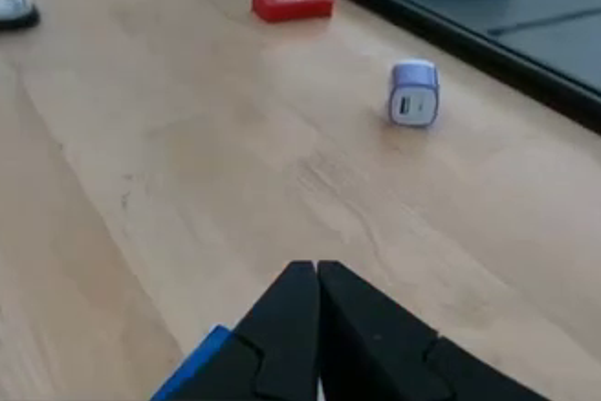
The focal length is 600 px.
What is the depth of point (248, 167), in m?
0.33
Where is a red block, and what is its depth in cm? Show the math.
Position in the image: (286, 4)
Endpoints: (251, 7), (332, 1)
Apparent span = √((332 − 251)² + (7 − 1)²) = 81 px
Real span ≈ 6.9 cm
Depth = focal length × real span ÷ apparent span = 600 × 6.9 ÷ 81 = 51.1 cm
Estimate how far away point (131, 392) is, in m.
0.21
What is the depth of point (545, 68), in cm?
40.7
